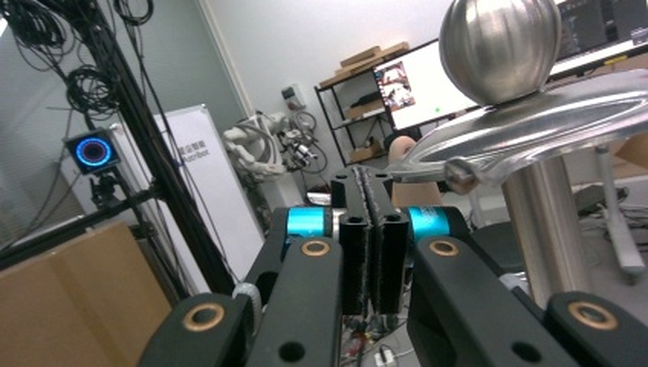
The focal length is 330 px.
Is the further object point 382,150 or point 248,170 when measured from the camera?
point 382,150

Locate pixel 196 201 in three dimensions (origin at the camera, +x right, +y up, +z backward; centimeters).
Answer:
(-55.9, -8.0, -145.0)

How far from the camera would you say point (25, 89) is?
2313 millimetres

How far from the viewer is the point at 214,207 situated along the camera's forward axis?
7.615ft

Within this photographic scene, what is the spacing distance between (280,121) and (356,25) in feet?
3.707

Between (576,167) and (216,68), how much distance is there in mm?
3277

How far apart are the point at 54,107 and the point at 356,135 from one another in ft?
8.081

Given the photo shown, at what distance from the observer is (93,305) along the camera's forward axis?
5.504 feet

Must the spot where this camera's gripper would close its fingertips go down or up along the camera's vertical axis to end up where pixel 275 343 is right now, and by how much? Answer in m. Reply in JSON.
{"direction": "down", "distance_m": 0.016}

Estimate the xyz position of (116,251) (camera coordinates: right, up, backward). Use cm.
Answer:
(-115.5, -38.4, -183.8)

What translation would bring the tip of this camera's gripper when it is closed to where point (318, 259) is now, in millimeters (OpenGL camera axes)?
(-10, -9, 45)

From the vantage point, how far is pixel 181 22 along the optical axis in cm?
330.1

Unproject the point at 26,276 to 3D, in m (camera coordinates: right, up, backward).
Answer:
(-1.372, -0.431, -1.522)

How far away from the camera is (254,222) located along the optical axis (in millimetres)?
2689

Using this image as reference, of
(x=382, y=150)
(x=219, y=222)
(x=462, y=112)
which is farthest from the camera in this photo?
(x=382, y=150)

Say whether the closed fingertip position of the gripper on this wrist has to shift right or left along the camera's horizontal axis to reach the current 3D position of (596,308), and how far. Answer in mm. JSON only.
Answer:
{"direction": "right", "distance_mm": 36}

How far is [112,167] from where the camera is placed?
1158 mm

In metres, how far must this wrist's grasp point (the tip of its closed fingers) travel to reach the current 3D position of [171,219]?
1.487

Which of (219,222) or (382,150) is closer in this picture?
(219,222)

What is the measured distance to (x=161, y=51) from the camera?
3.070 meters

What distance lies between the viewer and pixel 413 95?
1619 millimetres

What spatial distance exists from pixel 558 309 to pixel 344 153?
133.50 inches

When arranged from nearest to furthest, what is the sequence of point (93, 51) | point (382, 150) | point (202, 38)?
point (93, 51) → point (382, 150) → point (202, 38)

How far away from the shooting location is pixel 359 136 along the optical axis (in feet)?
10.818

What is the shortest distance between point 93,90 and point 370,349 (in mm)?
1497

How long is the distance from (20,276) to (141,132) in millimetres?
930

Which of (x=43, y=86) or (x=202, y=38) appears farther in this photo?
(x=202, y=38)
